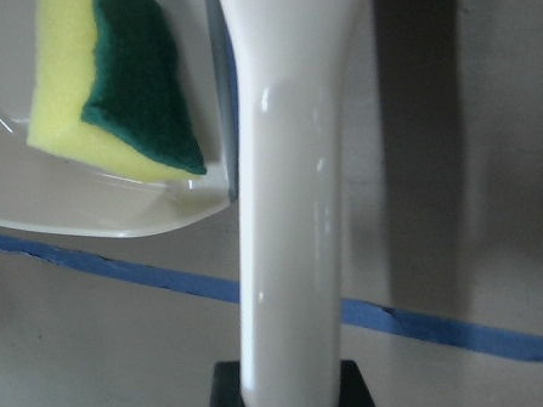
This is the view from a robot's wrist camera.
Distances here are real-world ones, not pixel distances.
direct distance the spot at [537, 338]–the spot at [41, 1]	0.189 meters
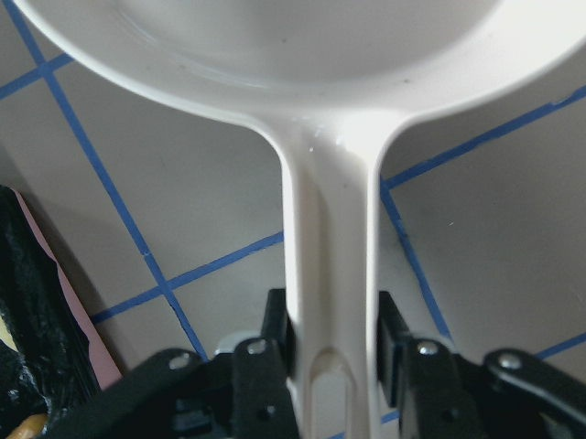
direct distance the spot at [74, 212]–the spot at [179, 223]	0.106 meters
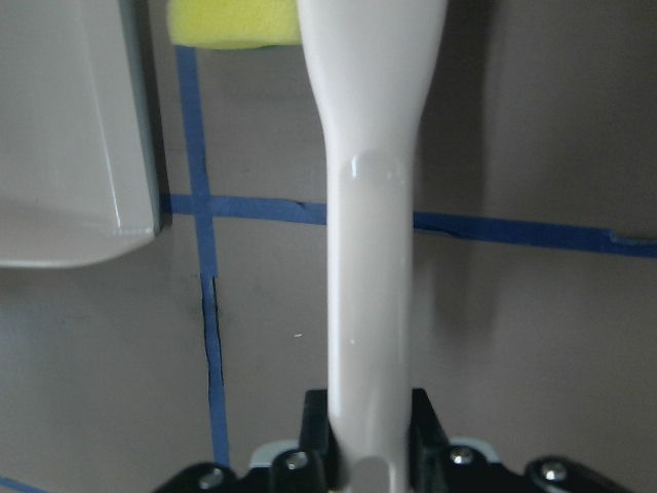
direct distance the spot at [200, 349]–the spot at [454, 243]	0.147 meters
